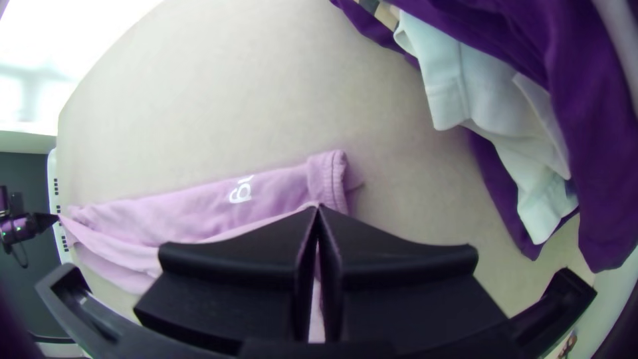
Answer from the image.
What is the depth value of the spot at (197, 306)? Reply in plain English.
The distance between the camera and the spot at (197, 306) comes out to 3.0 cm.
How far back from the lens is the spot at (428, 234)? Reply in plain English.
The spot at (428, 234) lies at roughly 13.9 cm from the camera.
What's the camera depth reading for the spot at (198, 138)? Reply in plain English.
The spot at (198, 138) sits 18.1 cm from the camera.
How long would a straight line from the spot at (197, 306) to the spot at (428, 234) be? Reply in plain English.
The spot at (428, 234) lies at a distance from the spot at (197, 306) of about 15.0 cm.
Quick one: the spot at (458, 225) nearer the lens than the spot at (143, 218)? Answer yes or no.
yes
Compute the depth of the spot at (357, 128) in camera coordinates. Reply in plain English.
Seen from the camera, the spot at (357, 128) lies at a depth of 15.2 cm.
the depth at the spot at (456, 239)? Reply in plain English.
The distance between the camera and the spot at (456, 239) comes out to 13.4 cm.
